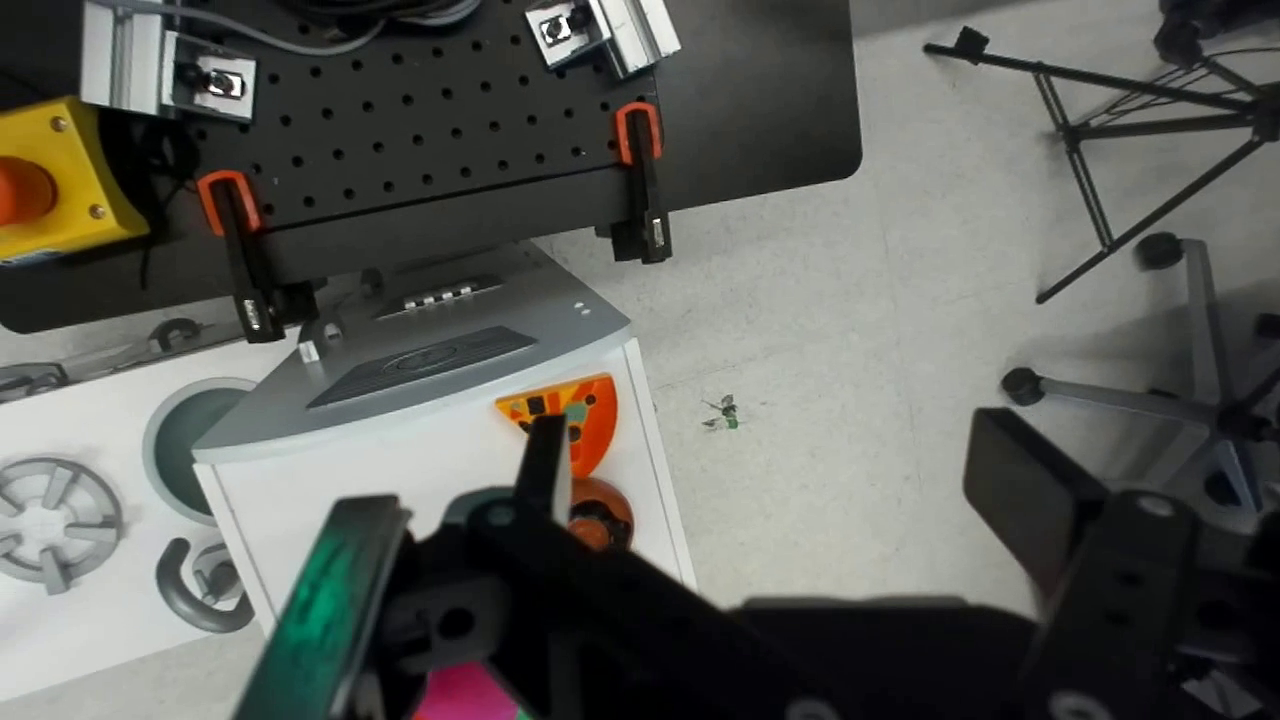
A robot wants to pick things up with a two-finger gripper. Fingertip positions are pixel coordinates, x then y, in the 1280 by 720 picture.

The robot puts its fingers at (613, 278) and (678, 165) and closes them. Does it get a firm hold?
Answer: No

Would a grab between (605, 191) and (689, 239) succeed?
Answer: Yes

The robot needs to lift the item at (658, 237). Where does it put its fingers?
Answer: [[618, 188], [668, 185]]

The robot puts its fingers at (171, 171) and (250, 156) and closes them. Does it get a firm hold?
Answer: No

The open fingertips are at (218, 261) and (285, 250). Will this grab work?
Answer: Yes

